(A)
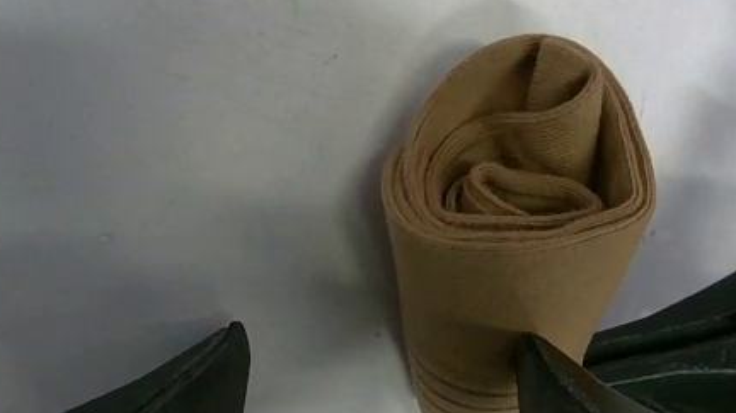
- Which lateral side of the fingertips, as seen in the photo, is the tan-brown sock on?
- Right.
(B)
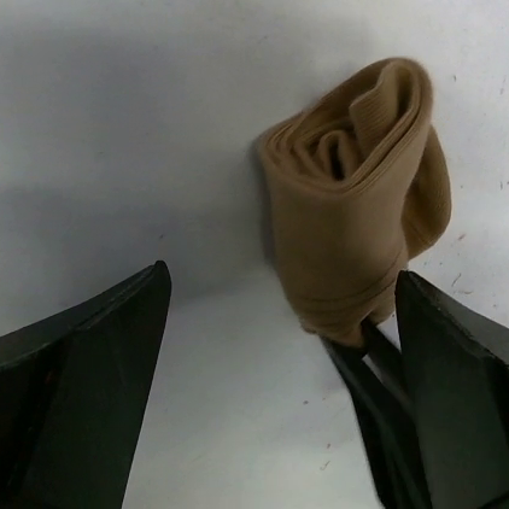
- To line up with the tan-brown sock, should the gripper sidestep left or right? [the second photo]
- Right.
